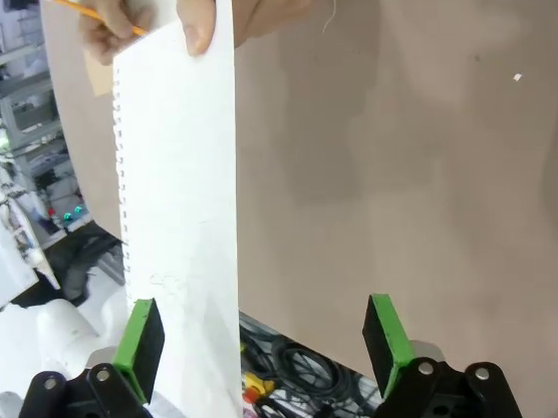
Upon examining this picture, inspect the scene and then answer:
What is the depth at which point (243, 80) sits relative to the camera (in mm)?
323

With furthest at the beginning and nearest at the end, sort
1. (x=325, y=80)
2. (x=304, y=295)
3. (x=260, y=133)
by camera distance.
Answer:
(x=304, y=295)
(x=260, y=133)
(x=325, y=80)

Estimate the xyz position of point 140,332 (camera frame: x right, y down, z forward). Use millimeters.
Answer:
(-49, 43, 117)

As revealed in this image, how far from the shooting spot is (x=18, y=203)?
1.900 metres

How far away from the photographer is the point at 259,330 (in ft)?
2.682

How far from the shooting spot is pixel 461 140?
0.231 meters

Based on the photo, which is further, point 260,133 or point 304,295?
point 304,295

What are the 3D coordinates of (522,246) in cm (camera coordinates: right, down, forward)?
(18.4, 2.7, 23.2)

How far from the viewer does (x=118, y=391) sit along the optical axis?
3.37 inches

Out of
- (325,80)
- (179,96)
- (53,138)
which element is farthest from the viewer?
(53,138)

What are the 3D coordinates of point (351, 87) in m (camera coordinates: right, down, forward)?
(0.055, -0.093, 0.263)

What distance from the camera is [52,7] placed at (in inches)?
19.10

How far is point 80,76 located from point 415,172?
0.535 metres

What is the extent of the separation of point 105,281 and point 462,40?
120.30 inches

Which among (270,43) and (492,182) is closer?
(492,182)

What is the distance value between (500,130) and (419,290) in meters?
0.166

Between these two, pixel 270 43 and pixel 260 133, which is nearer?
pixel 270 43

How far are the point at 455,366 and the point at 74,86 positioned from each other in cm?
69.7

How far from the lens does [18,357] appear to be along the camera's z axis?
2.043m

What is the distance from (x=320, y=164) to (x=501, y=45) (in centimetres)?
18.1

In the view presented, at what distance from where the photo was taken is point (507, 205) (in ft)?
0.748

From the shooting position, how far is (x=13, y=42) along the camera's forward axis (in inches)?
60.92

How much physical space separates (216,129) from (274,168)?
18.6 centimetres
